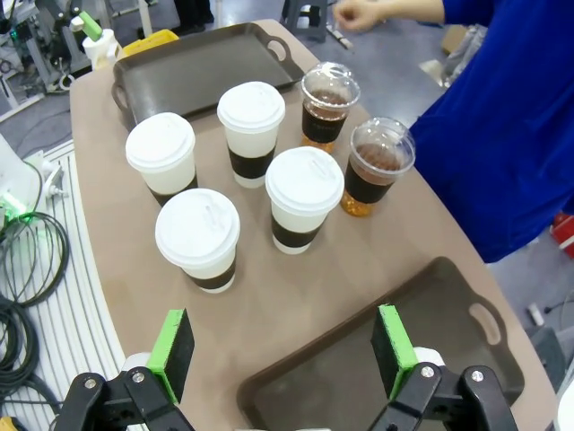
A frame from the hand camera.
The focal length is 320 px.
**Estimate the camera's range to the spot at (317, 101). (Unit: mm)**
roughly 448mm

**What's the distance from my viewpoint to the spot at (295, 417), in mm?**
roughly 382mm

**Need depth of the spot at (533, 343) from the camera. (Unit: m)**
roughly 0.945m

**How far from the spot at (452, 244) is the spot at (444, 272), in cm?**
roughly 7.2cm

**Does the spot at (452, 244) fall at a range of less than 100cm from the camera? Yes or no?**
yes

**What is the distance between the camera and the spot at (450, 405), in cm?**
roughly 8.2cm

